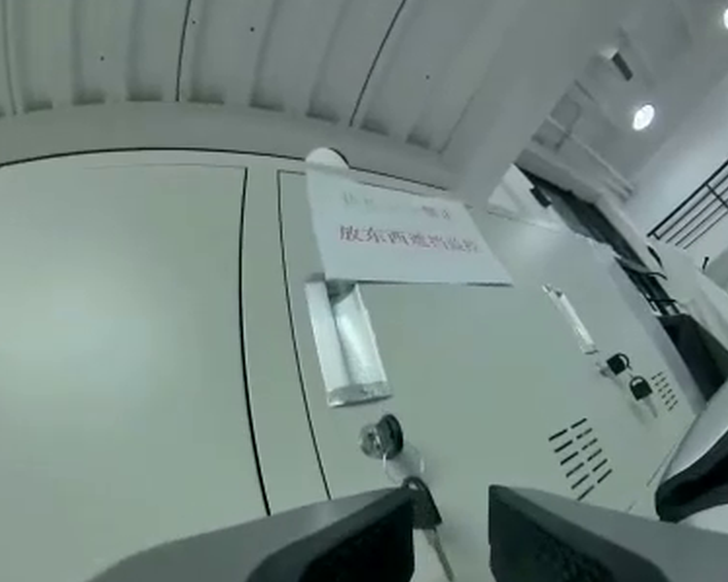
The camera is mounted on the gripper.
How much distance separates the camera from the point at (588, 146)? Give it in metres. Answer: ~3.874 metres
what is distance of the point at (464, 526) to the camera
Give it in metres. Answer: ~0.133 metres
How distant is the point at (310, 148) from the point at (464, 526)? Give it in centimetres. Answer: ~129.6 centimetres
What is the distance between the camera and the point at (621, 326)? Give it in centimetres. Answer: ~35.7 centimetres
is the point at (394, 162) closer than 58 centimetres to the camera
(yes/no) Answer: no
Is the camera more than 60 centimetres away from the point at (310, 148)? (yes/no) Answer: yes
